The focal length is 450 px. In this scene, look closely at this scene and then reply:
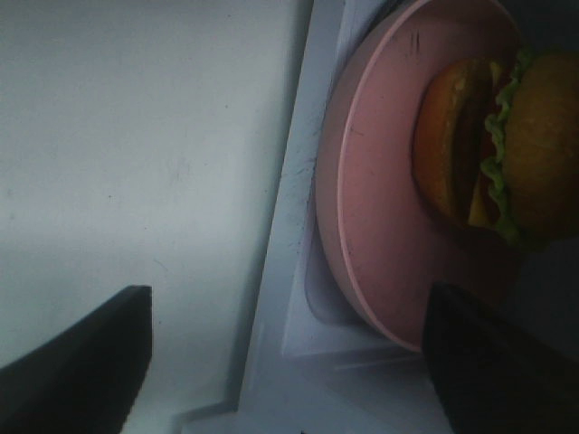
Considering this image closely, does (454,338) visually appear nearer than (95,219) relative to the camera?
Yes

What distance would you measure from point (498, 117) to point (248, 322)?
0.19m

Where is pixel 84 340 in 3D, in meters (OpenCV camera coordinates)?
(-0.039, 0.027, 0.087)

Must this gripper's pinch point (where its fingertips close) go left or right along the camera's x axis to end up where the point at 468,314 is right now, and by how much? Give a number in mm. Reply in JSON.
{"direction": "right", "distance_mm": 38}

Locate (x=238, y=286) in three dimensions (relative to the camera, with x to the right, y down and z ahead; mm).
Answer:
(-32, 55, 284)

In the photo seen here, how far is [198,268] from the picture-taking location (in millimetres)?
265

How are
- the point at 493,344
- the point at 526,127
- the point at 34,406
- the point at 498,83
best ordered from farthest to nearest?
1. the point at 498,83
2. the point at 526,127
3. the point at 493,344
4. the point at 34,406

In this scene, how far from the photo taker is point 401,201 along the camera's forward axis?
295 mm

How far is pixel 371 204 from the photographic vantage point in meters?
0.28

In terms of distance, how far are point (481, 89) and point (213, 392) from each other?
0.25 m

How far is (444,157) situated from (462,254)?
8.2 centimetres

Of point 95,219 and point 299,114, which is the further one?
point 299,114

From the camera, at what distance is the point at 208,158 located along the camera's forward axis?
0.26 m

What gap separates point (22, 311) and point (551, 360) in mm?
215

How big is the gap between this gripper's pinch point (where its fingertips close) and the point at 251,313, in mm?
179

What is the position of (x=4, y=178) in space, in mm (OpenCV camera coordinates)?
(-125, -9, 200)

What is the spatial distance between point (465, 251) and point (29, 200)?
0.27 m

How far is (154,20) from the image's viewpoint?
23.3cm

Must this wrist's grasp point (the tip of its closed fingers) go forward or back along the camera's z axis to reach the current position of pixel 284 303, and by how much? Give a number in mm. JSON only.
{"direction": "forward", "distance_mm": 120}

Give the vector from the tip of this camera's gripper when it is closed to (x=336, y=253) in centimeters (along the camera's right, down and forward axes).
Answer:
(2.4, -0.4, 10.7)

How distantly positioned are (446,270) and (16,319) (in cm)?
25.5

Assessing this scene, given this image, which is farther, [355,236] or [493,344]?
[355,236]

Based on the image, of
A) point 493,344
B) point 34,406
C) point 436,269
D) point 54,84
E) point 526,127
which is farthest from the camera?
point 436,269

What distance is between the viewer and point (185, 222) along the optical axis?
25.6 centimetres

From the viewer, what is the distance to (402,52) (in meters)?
0.28

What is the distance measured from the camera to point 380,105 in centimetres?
27.5

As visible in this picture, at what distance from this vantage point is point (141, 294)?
0.11 metres
